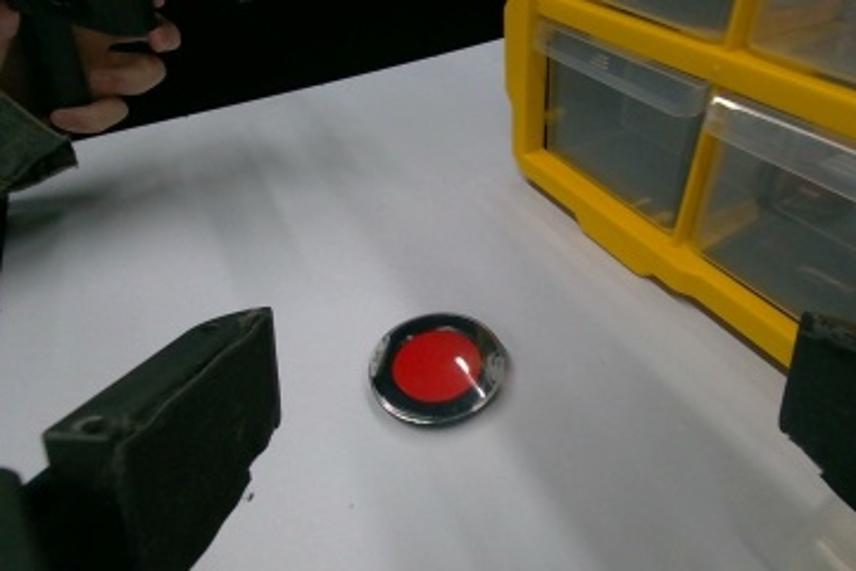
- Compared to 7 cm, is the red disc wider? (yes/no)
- No.
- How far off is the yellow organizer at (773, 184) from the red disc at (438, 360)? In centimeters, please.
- I'd say 16.1 cm.
